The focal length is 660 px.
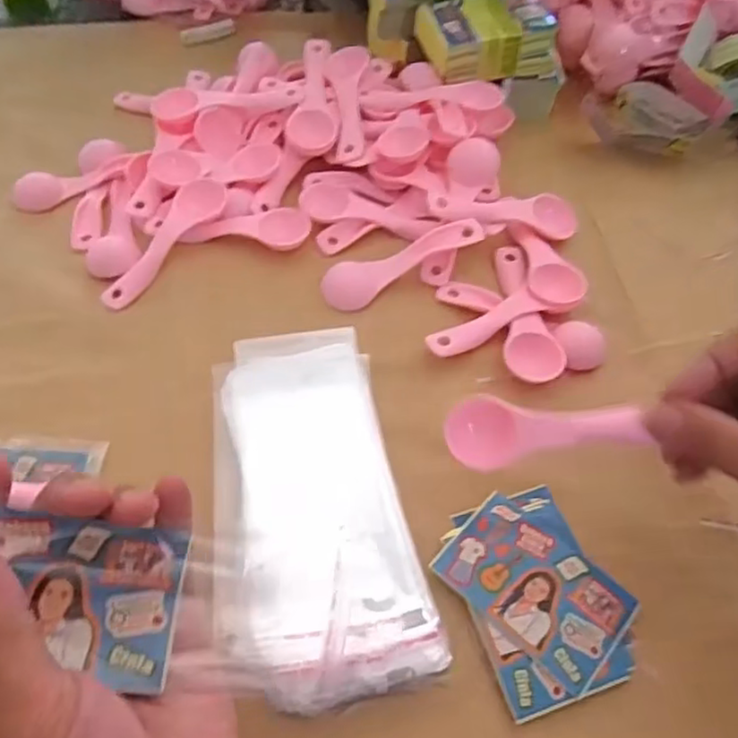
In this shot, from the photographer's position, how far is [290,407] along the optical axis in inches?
14.65

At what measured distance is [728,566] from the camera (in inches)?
13.67

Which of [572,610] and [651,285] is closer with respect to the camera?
[572,610]

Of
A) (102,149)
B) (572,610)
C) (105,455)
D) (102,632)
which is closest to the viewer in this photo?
(102,632)

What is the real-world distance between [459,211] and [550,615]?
10.23 inches

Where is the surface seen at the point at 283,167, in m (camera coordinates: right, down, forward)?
(-0.064, -0.149, 0.489)

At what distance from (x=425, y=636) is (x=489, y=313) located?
8.11 inches

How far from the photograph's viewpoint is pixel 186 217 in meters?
0.45

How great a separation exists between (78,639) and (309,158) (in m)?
0.37

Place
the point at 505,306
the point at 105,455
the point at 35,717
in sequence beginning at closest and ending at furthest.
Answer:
the point at 35,717, the point at 105,455, the point at 505,306

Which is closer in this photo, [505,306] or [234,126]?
[505,306]

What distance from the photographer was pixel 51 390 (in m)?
0.40

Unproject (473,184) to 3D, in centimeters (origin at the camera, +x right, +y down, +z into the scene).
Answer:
(7.5, -13.2, 47.2)

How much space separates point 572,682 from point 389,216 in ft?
1.04

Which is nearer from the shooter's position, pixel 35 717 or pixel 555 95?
pixel 35 717

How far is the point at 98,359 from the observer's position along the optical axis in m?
0.41

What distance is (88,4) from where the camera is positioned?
2.147 feet

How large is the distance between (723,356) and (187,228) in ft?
1.09

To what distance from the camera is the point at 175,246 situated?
445mm

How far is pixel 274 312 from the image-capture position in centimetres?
42.9

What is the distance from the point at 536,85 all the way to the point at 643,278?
204 millimetres

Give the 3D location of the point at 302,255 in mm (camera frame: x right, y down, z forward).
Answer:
(-46, -78, 454)

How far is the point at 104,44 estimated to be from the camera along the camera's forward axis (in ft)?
1.97
